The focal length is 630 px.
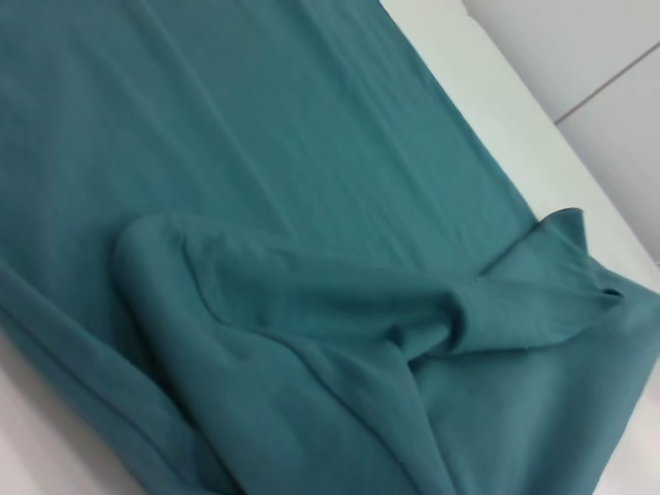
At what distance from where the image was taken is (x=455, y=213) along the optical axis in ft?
1.566

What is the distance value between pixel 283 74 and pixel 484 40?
55.9cm

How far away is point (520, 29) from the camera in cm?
93.2

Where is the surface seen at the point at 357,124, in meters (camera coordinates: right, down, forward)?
(0.024, -0.092, 0.451)

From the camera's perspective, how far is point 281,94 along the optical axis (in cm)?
40.4

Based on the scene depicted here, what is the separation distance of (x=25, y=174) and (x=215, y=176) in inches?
3.65

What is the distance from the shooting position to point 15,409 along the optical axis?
19.4 centimetres

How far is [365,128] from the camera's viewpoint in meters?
0.456

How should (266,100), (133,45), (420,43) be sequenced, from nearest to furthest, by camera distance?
(133,45), (266,100), (420,43)

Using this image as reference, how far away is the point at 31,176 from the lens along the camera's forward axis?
0.241 m

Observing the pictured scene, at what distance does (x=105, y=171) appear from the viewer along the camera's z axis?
268 mm

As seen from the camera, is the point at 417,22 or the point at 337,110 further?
the point at 417,22

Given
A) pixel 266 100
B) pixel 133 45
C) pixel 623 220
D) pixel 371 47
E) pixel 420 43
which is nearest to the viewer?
pixel 133 45

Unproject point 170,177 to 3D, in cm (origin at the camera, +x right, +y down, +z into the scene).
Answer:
(-7.0, -3.4, 29.0)

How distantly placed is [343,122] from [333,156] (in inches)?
1.81

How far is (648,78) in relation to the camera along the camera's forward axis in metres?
0.851

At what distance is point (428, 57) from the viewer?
667 millimetres

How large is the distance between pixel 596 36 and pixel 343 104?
23.17 inches

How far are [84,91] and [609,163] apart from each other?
802mm

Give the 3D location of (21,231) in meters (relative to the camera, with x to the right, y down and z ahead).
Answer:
(-0.109, -0.007, 0.229)

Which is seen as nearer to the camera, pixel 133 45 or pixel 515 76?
pixel 133 45

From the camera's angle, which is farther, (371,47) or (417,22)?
(417,22)

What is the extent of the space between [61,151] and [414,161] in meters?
0.286
